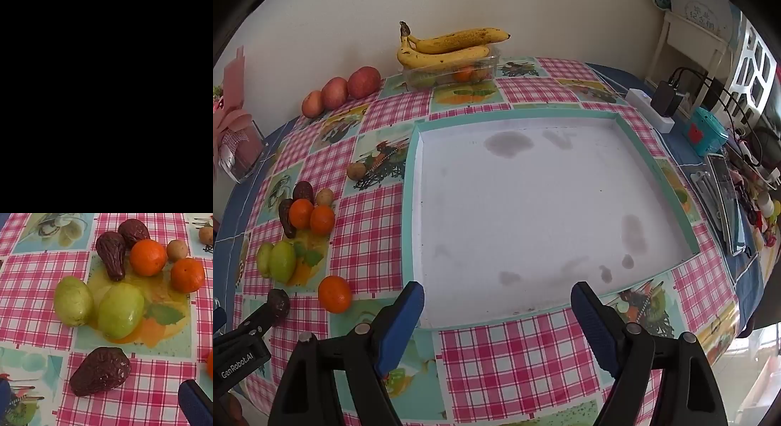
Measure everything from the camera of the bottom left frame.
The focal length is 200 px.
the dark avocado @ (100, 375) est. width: 0.035m
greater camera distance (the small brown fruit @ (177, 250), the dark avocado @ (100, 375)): the small brown fruit
